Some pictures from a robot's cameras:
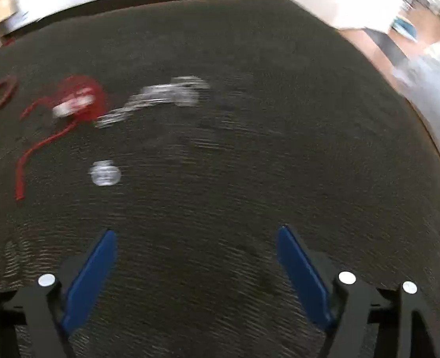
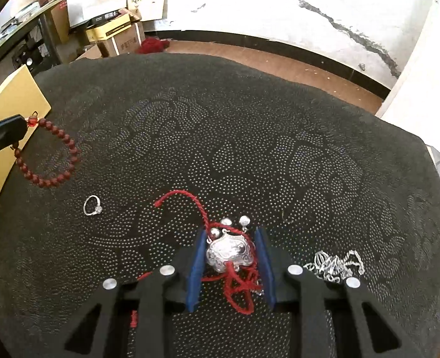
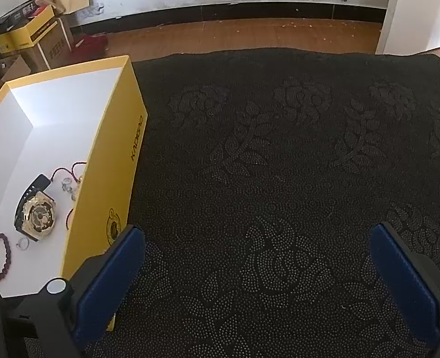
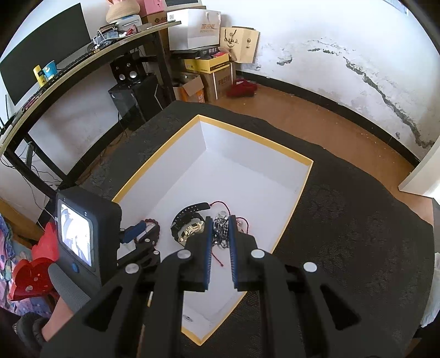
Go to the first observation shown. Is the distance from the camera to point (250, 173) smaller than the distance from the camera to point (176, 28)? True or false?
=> True
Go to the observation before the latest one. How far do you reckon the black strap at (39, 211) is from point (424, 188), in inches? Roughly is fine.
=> That's roughly 19 in.
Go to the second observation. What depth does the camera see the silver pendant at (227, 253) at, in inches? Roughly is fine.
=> I'd estimate 4 in.
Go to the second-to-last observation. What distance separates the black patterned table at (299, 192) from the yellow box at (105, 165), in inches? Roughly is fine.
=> Roughly 9 in in a straight line.
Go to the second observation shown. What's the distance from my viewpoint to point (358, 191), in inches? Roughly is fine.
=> 6 in from the camera.
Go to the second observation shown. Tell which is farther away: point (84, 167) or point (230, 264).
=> It would be point (84, 167).
